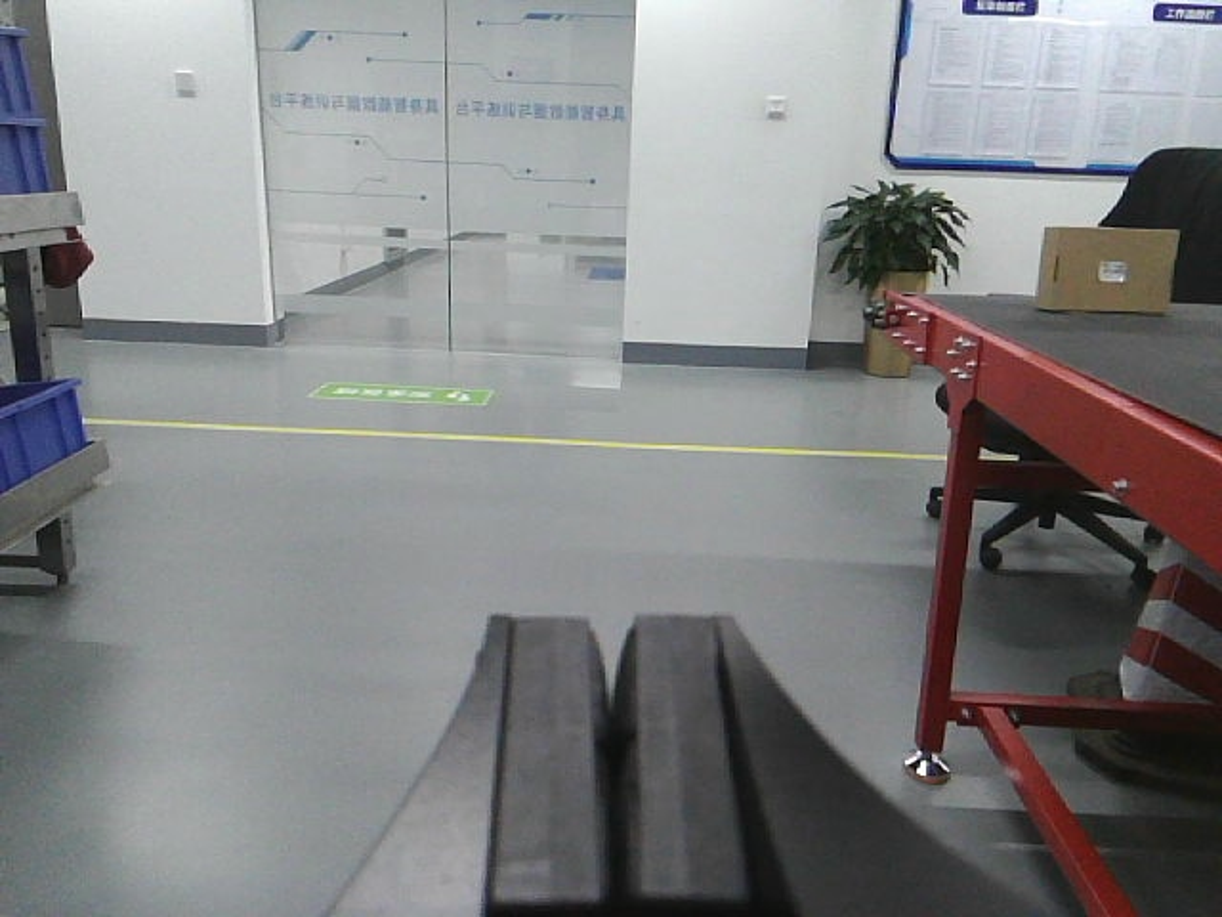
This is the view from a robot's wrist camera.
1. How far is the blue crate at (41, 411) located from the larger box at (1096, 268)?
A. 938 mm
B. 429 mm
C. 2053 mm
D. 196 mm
C. 2053 mm
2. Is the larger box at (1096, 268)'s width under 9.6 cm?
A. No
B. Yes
A. No
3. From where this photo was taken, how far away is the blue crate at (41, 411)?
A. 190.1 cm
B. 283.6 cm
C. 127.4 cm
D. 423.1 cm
A. 190.1 cm
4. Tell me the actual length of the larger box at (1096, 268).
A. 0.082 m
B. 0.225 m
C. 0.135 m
B. 0.225 m
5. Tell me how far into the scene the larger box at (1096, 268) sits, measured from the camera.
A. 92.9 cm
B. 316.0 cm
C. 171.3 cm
C. 171.3 cm
